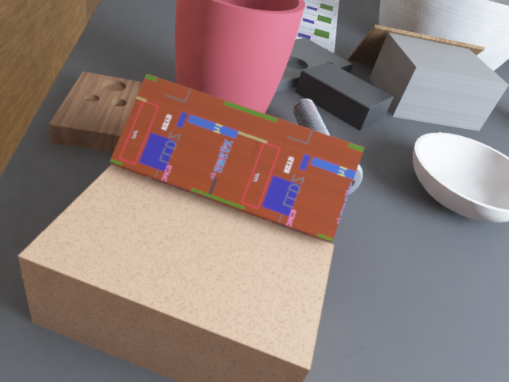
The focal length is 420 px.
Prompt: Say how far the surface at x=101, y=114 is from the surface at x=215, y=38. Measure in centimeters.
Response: 9.9 cm

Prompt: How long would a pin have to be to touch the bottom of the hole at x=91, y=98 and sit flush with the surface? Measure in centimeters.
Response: 0.3 cm

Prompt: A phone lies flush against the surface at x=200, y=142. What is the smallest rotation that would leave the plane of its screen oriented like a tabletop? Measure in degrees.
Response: 44°

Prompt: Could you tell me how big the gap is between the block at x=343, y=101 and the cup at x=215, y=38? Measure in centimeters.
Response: 5.2 cm

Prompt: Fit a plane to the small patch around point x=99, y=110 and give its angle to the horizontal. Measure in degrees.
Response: 0°

